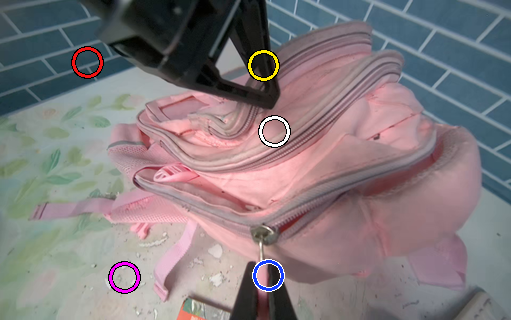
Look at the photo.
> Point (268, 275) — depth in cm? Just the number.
8.3
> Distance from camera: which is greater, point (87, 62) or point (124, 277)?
point (87, 62)
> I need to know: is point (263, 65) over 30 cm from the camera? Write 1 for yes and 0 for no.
0
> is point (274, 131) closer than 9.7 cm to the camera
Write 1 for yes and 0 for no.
0
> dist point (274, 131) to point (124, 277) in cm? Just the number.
28.3
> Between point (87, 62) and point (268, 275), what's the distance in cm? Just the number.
64.8
